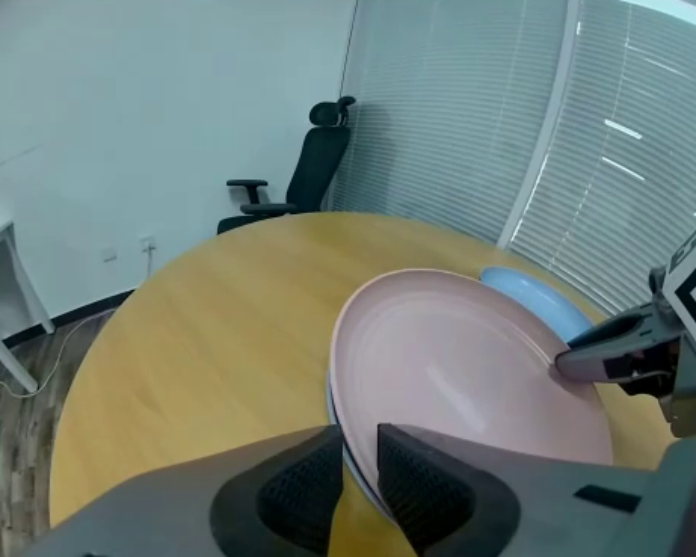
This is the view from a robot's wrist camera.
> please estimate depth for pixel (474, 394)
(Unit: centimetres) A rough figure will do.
14 centimetres, roughly.
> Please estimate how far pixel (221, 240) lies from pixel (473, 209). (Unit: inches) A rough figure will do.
Just about 33 inches.
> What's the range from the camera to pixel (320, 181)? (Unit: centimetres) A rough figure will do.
Looks like 114 centimetres.
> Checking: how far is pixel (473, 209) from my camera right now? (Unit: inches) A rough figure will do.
The depth is 31 inches.
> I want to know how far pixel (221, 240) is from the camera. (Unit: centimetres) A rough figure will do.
Depth: 39 centimetres.
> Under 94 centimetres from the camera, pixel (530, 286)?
yes
